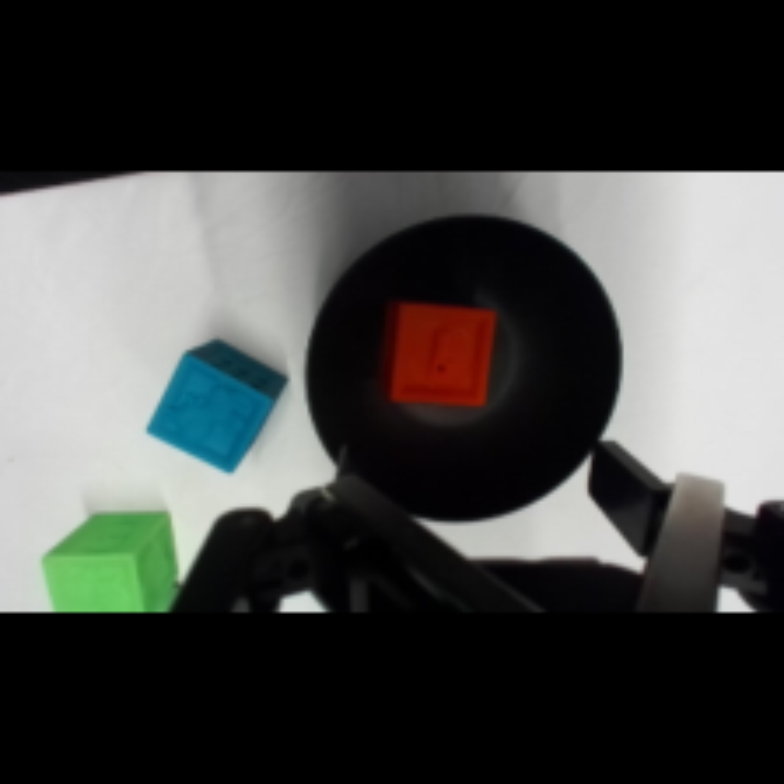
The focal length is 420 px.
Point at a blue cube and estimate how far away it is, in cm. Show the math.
Position in the image: (215, 407)
Opposite edges: (193, 452), (243, 352)
Apparent size = √((243 - 193)² + (452 - 352)²) = 112 px
Actual size ≈ 7.0 cm
Distance from the camera = focal length × actual size / apparent size = 420 × 7.0 / 112 = 26.2 cm
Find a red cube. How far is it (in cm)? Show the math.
Position in the image: (439, 355)
Opposite edges: (432, 403), (442, 306)
Apparent size = √((442 - 432)² + (403 - 306)²) = 98 px
Actual size ≈ 5.4 cm
Distance from the camera = focal length × actual size / apparent size = 420 × 5.4 / 98 = 23.1 cm
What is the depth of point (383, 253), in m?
0.23
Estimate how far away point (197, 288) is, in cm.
27.4
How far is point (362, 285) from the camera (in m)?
0.25
